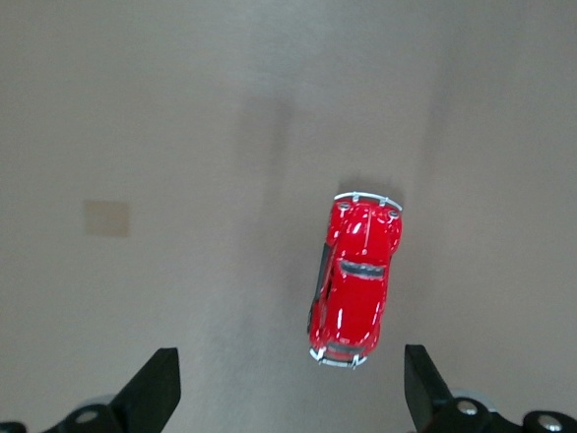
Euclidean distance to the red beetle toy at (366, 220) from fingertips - 9.9 cm
